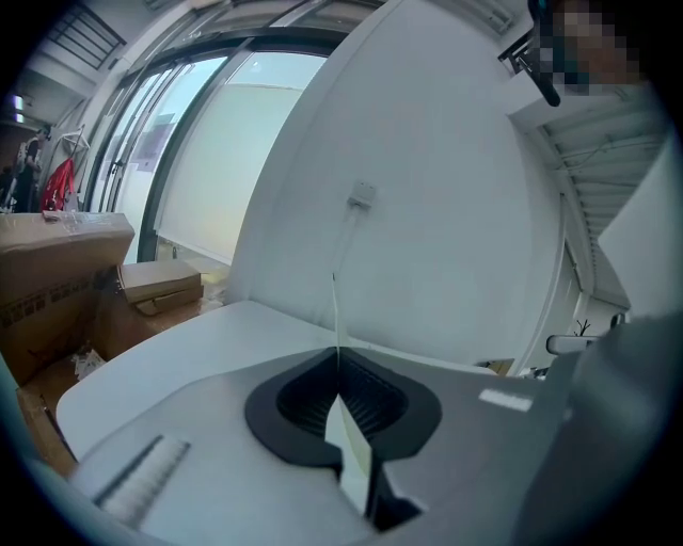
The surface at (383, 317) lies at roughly 60.8 cm from the camera.
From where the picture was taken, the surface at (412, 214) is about 56.5 cm away.
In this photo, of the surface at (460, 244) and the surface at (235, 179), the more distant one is the surface at (235, 179).
